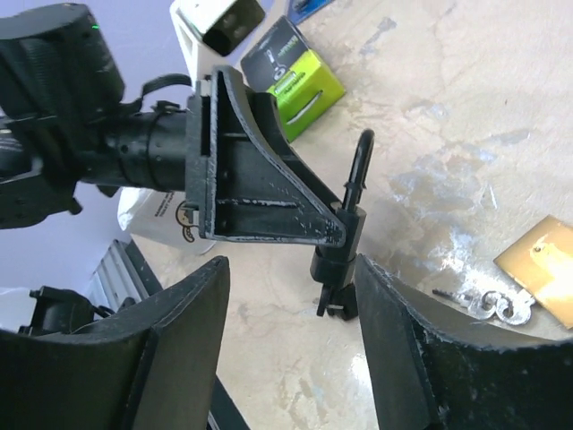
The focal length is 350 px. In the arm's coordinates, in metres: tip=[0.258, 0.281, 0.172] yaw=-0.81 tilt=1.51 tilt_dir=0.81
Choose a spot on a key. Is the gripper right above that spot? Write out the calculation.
Key: pixel (333, 303)
Spot straight below the gripper: (437, 344)
Gap right in the picture ≈ -0.044 m
Gap up in the picture ≈ 0.024 m
Picture right, in the arm's axes = (cos(yaw), sin(yaw)) = (cos(-0.81), sin(-0.81)) = (0.689, -0.724)
Picture up, in the arm's axes = (-sin(yaw), cos(yaw)) = (0.724, 0.689)
Move = gap right * picture right + gap up * picture up = -0.044 * (0.689, -0.724) + 0.024 * (0.724, 0.689) = (-0.013, 0.048) m
Target = tip + move = (0.258, 0.281) + (-0.013, 0.048) = (0.245, 0.329) m
Distance to move = sqrt((-0.013)^2 + 0.048^2) = 0.050 m
Lined up (within 0.02 m)? 0.050 >= 0.02, so no
